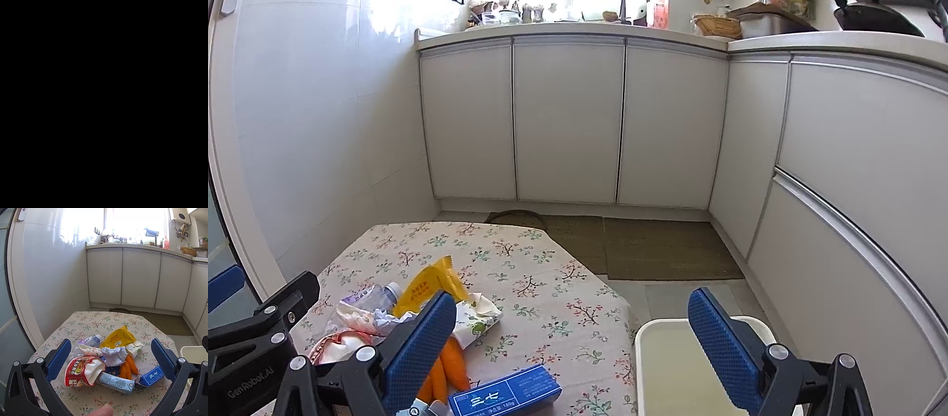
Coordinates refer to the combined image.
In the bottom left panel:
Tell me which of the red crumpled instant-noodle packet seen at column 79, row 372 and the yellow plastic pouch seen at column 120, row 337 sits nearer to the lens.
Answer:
the red crumpled instant-noodle packet
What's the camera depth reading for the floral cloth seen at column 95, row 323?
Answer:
about 52.9 centimeters
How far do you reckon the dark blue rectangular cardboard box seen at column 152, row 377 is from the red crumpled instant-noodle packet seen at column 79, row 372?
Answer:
about 19.7 centimeters
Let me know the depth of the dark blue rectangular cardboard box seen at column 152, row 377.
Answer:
about 20.5 centimeters
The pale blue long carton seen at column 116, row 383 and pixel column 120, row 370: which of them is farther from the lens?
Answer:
pixel column 120, row 370
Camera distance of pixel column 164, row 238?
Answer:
about 101.7 centimeters
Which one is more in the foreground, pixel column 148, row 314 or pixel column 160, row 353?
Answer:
pixel column 160, row 353
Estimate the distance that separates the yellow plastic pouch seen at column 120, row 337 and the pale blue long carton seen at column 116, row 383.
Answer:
about 17.7 centimeters
